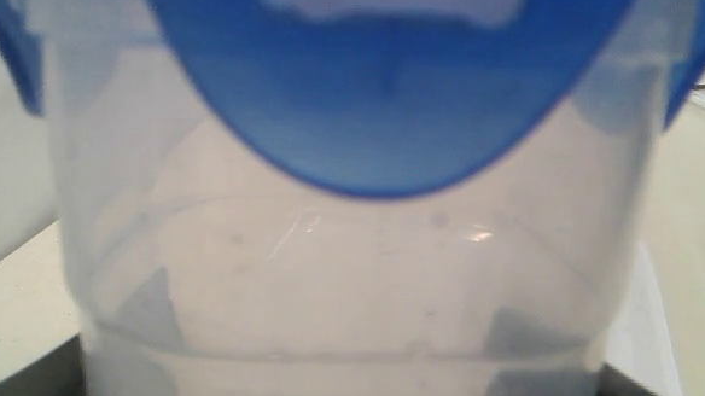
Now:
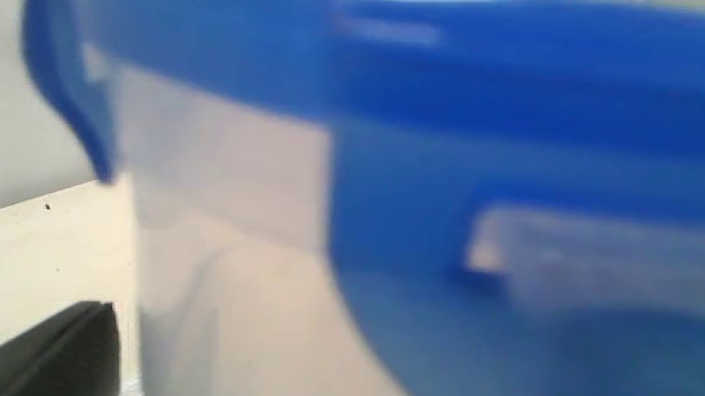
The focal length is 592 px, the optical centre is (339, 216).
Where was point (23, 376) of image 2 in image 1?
on the gripper
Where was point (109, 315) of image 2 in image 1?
on the gripper
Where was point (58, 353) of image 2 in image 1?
on the gripper
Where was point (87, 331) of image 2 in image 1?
on the gripper
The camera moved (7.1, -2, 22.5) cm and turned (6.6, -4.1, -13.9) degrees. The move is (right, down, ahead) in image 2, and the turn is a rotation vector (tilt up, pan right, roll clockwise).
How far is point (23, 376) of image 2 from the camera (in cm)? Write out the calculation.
Same point in image 1: it moves with the camera, so can't triangulate
Estimated depth ≈ 8.5 cm
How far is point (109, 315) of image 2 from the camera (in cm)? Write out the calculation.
Same point in image 1: it moves with the camera, so can't triangulate
Estimated depth ≈ 11.4 cm
